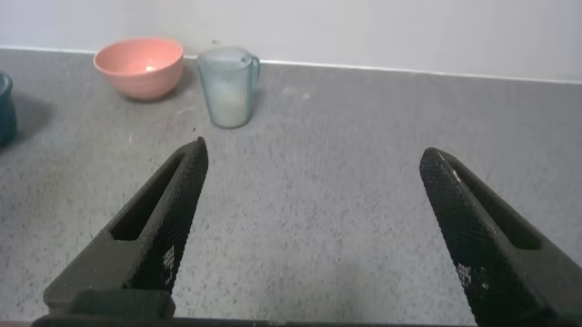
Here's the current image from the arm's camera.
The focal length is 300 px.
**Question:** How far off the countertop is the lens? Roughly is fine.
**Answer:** about 0.32 m

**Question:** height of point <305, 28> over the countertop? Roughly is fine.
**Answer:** about 0.08 m

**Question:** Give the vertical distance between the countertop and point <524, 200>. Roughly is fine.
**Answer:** about 0.00 m

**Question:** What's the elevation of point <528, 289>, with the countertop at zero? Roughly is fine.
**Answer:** about 0.25 m

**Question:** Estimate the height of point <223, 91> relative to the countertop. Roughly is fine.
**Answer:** about 0.07 m

